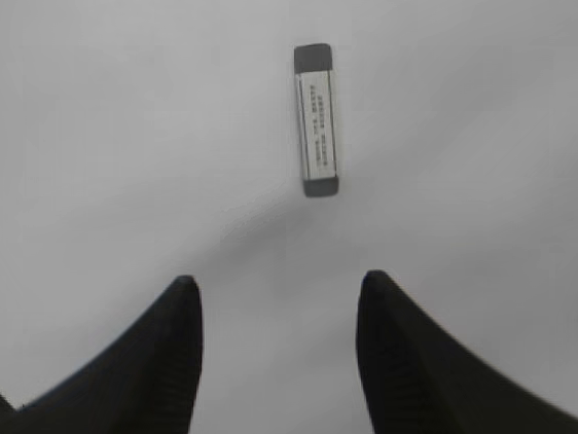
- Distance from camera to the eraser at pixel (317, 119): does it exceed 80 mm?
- yes
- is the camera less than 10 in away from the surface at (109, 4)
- yes
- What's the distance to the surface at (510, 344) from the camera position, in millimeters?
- ~244 mm
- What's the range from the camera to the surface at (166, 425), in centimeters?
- ~8.9 cm
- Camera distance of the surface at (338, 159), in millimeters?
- ~213 mm
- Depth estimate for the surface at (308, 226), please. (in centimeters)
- ~22.2 cm
